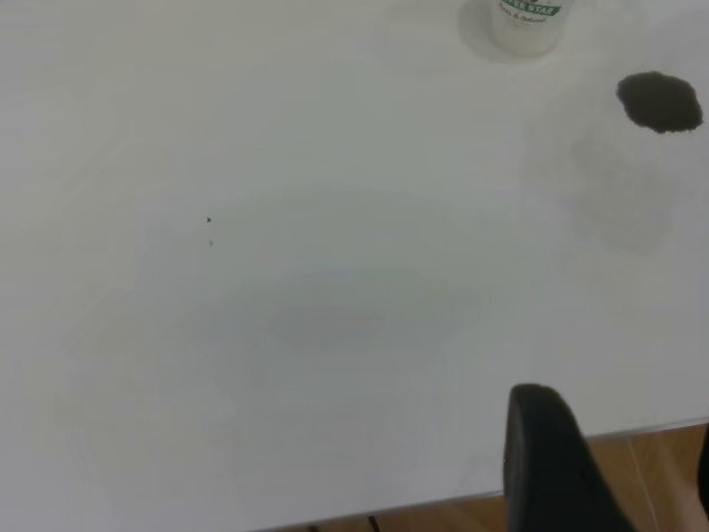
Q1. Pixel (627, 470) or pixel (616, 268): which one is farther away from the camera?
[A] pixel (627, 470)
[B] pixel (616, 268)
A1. A

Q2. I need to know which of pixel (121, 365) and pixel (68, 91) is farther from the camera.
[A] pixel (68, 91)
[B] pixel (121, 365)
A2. A

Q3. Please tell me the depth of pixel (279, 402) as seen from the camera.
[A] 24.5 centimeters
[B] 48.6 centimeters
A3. B

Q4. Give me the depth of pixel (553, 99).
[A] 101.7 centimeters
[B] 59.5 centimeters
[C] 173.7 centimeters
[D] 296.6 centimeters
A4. B

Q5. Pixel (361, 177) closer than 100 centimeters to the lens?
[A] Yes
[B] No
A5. A

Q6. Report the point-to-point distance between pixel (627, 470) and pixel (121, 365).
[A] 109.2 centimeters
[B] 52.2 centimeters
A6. A

